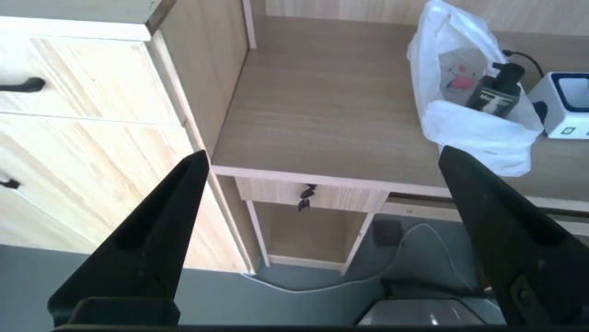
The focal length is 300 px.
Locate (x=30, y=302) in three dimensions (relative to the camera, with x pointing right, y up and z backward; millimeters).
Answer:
(-945, -464, -1108)

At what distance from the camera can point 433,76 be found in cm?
48.1

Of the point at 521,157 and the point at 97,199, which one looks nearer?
the point at 521,157

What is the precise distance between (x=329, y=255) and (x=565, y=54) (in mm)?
829

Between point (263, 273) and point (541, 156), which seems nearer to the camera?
point (541, 156)

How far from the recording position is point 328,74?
65.6 cm

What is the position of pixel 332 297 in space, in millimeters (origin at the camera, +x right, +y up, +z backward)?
(141, -441, -1093)

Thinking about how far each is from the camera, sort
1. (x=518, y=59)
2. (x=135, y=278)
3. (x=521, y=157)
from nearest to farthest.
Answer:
1. (x=135, y=278)
2. (x=521, y=157)
3. (x=518, y=59)

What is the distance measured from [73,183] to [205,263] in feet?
1.658

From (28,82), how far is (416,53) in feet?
1.859

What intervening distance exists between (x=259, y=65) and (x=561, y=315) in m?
0.670

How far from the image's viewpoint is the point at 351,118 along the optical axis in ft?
1.919

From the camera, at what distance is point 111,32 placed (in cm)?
30.8

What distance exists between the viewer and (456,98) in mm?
613

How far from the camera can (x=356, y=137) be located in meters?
0.558

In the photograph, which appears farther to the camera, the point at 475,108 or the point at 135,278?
the point at 475,108

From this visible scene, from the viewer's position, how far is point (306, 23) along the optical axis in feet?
2.510

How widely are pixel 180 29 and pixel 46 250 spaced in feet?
4.192

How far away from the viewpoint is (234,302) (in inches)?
42.97

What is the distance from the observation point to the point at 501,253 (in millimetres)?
91

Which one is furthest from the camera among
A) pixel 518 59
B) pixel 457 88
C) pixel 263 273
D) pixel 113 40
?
pixel 263 273

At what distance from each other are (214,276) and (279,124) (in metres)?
0.785

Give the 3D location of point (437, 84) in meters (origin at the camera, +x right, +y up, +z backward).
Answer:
(0.224, 0.138, -0.472)
